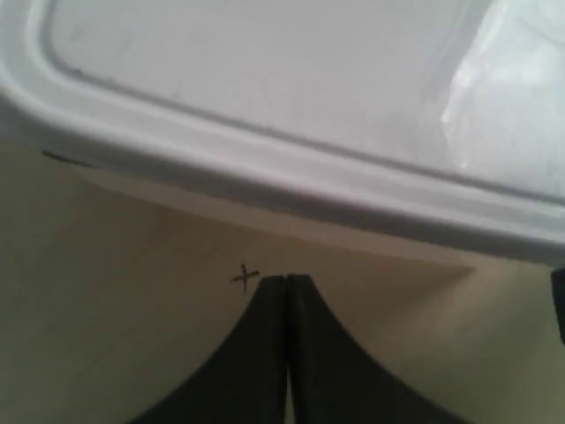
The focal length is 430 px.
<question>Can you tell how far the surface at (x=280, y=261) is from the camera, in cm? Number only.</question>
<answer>15.6</answer>
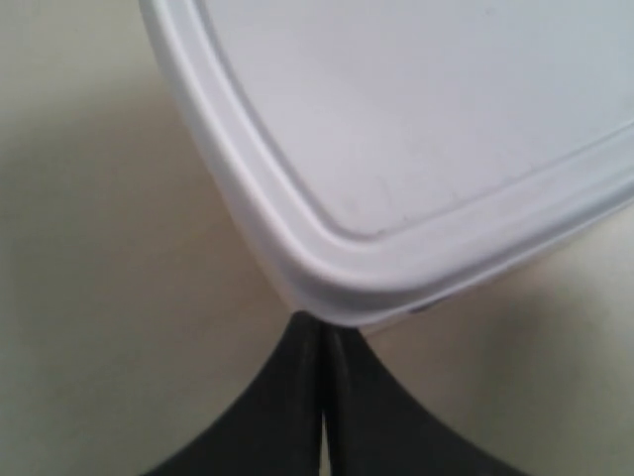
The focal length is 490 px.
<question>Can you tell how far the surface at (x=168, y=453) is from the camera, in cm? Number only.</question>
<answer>14.5</answer>
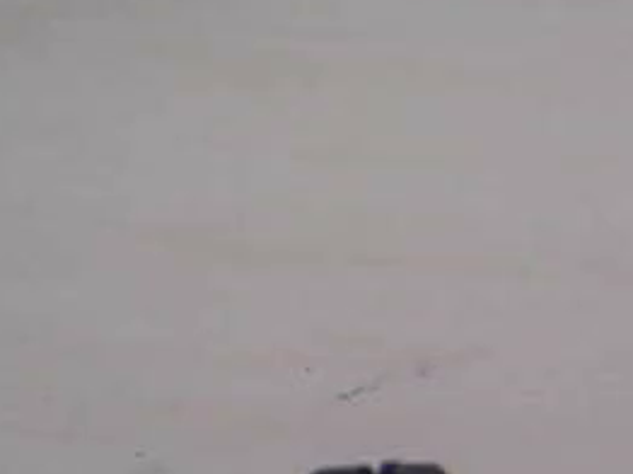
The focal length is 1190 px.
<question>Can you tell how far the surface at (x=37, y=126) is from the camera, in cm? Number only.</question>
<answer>50.8</answer>
